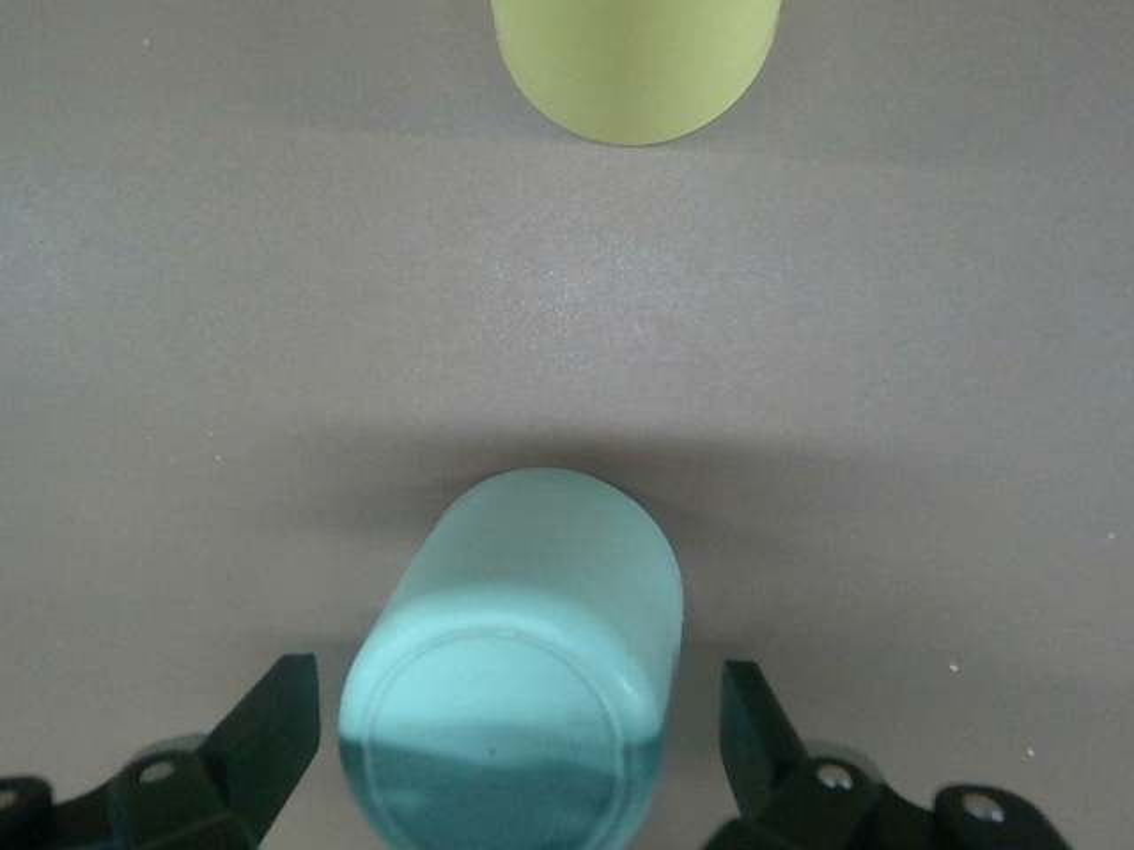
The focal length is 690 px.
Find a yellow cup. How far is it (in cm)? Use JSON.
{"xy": [635, 62], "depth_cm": 14.9}
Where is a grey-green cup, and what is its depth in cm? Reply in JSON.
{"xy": [525, 611], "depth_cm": 11.1}
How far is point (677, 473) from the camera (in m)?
0.191
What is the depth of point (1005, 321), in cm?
18.2
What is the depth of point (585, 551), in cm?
13.8
